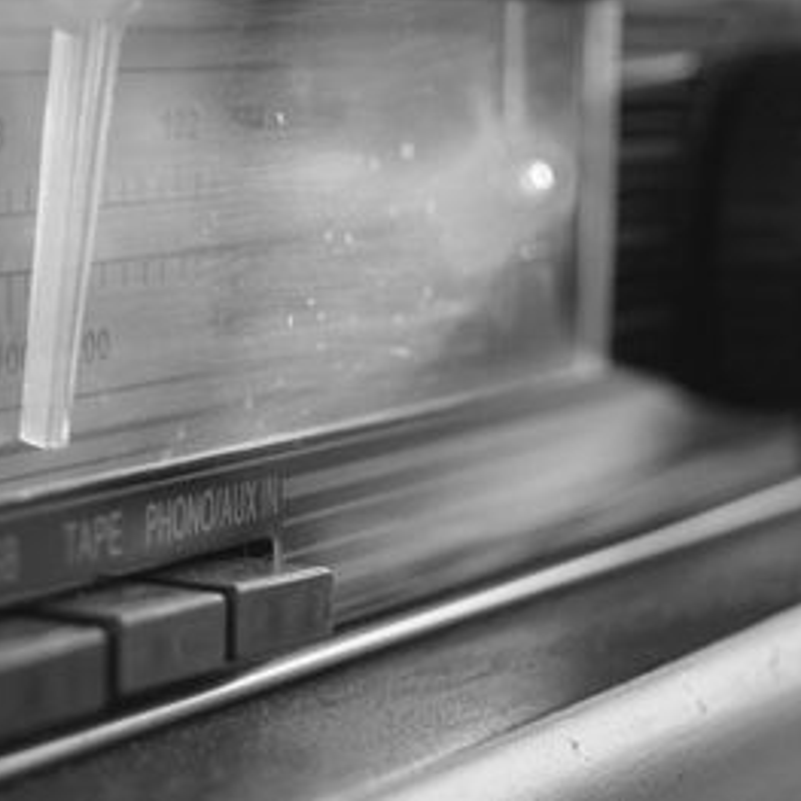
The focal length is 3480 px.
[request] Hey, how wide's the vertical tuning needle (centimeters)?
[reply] 0.7 centimeters
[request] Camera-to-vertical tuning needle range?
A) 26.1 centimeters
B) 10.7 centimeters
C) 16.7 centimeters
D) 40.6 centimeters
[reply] D
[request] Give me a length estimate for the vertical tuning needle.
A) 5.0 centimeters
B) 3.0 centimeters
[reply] A
